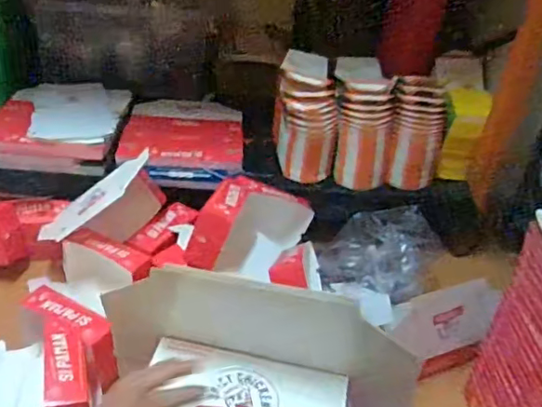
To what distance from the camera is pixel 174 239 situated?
3.568 ft

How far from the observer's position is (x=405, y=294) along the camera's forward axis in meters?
1.069

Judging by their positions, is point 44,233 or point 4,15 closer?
point 44,233

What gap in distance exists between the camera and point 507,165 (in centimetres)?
118.7

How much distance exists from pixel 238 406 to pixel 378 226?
2.476ft

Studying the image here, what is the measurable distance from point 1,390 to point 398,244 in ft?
2.494

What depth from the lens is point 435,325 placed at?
95.7 centimetres

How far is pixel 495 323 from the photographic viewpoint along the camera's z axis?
90.8cm

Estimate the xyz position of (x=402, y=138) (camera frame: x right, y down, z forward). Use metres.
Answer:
(0.287, -0.144, 1.238)

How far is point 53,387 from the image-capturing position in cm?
75.8

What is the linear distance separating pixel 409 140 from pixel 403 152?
3.0 centimetres

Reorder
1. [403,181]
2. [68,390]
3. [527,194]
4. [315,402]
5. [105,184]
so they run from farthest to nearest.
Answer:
[403,181] → [527,194] → [105,184] → [68,390] → [315,402]

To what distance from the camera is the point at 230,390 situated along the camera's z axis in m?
0.465

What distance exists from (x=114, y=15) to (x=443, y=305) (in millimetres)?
1099

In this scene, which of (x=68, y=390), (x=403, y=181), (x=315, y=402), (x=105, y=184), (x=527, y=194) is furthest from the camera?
(x=403, y=181)

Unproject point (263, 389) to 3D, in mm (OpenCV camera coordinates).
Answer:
(-7, 157, 469)

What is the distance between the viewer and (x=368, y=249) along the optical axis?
1135mm

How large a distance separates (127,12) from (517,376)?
1.231 m

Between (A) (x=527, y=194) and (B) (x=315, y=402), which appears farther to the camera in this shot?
(A) (x=527, y=194)

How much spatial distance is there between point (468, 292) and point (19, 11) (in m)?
1.221

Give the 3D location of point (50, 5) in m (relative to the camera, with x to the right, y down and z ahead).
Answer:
(-0.574, -0.517, 1.378)

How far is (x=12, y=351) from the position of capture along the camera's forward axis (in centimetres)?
96.4

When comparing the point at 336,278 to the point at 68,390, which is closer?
the point at 68,390
